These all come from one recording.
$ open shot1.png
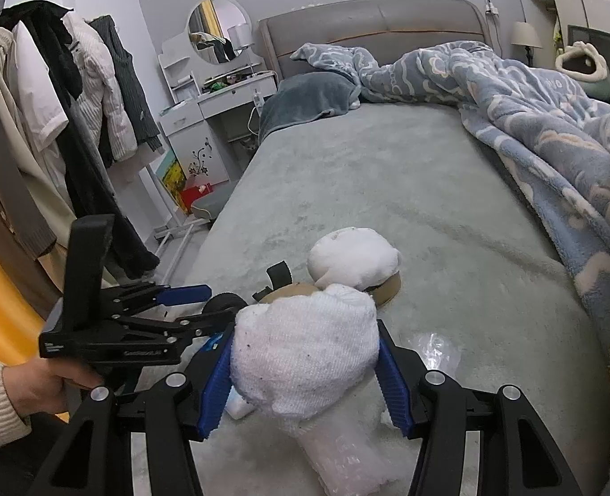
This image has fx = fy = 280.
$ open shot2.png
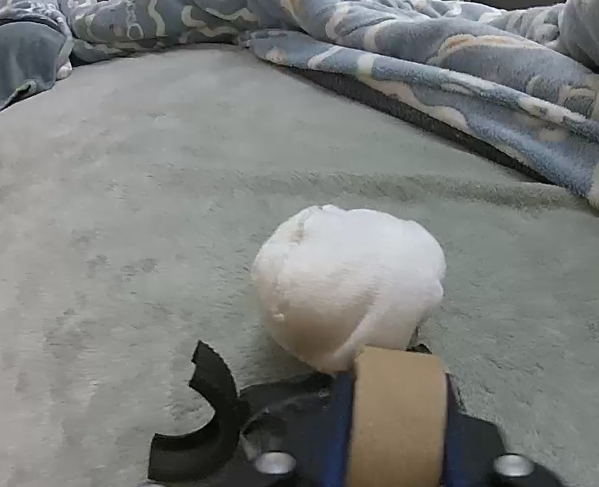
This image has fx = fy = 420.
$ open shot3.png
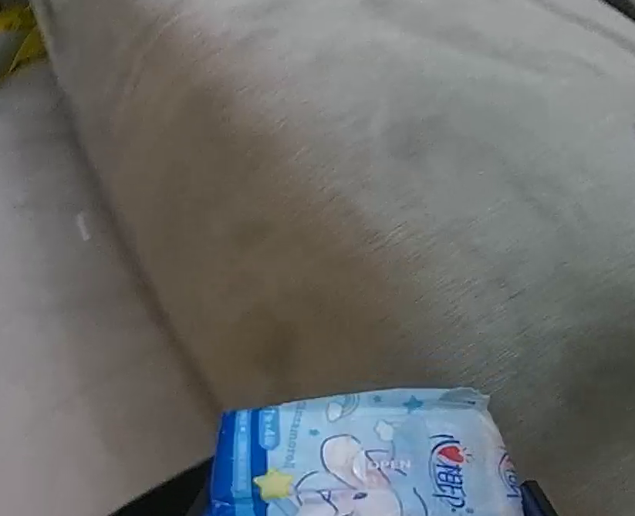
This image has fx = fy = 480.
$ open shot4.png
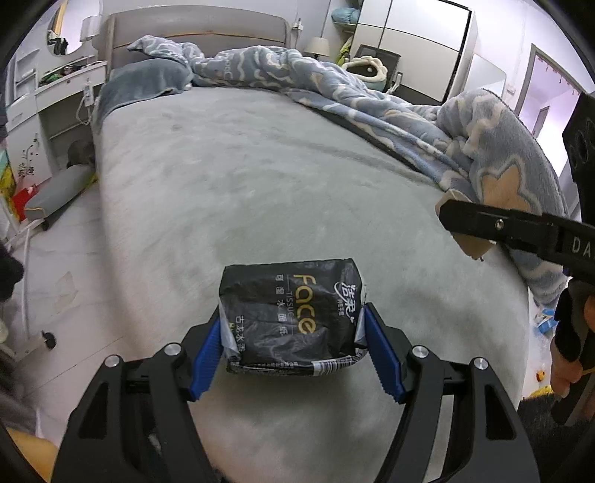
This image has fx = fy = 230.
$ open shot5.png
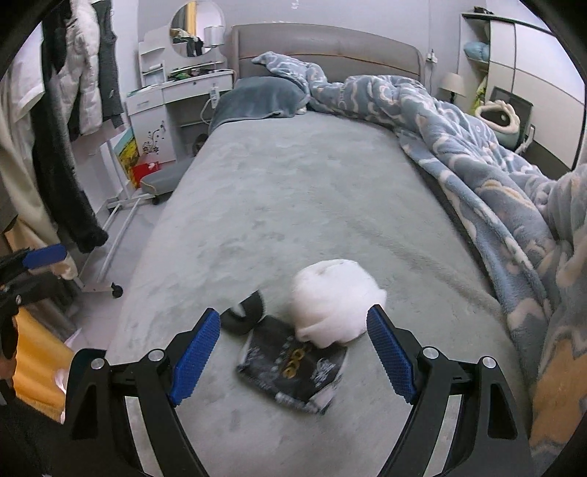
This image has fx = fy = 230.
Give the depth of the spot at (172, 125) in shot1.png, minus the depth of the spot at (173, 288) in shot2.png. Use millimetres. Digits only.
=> 1260
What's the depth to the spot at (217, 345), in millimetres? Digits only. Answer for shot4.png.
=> 88
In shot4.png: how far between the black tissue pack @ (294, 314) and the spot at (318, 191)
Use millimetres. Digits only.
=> 179
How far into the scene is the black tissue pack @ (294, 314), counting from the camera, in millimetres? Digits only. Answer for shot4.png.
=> 102
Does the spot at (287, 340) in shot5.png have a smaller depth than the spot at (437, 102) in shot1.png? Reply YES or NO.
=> YES
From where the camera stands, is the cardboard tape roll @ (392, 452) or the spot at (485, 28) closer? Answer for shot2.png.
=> cardboard tape roll @ (392, 452)
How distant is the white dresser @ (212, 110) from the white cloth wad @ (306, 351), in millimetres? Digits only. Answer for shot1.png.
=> 1710
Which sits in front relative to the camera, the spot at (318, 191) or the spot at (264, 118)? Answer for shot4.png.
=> spot at (318, 191)
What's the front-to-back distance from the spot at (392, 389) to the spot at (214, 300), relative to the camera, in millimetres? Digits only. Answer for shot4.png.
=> 81
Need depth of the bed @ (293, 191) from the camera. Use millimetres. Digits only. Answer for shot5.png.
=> 346
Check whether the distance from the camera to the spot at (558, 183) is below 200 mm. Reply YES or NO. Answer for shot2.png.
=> NO
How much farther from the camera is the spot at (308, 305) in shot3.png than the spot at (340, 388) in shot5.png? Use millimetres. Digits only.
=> 58
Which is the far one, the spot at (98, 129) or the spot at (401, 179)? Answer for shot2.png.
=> spot at (98, 129)
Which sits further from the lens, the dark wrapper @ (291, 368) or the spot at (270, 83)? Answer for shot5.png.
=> spot at (270, 83)
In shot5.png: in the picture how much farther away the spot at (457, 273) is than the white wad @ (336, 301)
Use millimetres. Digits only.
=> 75
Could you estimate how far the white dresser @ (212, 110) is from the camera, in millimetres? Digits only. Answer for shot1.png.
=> 1447
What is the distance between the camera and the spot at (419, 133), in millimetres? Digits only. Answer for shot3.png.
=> 186
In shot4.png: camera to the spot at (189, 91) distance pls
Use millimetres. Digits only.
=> 648
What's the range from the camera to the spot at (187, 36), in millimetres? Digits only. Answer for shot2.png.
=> 802
